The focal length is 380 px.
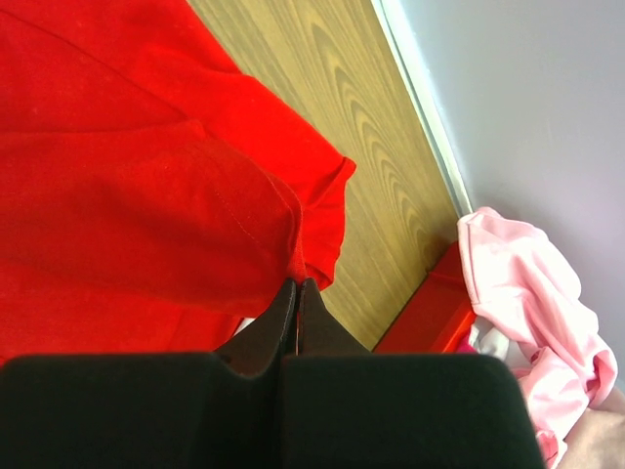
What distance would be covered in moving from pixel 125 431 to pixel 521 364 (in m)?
0.36

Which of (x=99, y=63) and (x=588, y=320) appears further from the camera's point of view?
(x=588, y=320)

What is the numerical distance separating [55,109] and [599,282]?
0.49 metres

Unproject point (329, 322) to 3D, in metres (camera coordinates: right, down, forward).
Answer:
(0.004, 0.022, 0.099)

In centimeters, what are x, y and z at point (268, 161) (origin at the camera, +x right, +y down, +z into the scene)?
(-3.3, -5.2, 26.8)

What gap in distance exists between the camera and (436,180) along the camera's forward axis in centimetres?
39.8

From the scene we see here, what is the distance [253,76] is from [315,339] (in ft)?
0.68

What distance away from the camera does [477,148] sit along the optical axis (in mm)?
385

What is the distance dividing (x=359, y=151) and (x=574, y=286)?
0.24 m

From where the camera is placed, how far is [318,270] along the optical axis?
0.30 metres

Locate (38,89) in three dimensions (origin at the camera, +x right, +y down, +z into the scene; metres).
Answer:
(-0.141, -0.075, 0.193)

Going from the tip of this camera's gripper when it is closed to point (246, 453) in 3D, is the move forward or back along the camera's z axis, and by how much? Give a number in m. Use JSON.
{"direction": "back", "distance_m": 0.093}

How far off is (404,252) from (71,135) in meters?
0.29

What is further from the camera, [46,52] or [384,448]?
[46,52]

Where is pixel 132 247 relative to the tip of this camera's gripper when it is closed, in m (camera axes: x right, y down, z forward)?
(-0.098, -0.013, 0.067)

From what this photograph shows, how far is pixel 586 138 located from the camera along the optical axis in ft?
1.00

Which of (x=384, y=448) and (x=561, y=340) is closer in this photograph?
(x=384, y=448)

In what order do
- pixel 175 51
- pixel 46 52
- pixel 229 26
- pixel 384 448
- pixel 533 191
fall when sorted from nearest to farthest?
pixel 384 448 → pixel 46 52 → pixel 175 51 → pixel 229 26 → pixel 533 191

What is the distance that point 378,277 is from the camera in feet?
1.21

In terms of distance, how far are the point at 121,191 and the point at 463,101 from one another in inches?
11.99

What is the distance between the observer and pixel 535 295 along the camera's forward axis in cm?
32.2

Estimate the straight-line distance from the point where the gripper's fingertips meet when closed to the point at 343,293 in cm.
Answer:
20.1

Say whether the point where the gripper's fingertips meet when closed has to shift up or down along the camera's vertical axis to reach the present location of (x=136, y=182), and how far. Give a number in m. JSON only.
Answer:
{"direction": "up", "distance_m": 0.049}

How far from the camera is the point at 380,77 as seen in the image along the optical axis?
1.084 feet

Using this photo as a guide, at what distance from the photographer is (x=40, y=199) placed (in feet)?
0.63

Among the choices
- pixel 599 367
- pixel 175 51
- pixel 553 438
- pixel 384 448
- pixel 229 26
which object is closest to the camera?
pixel 384 448

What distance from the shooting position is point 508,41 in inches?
11.52
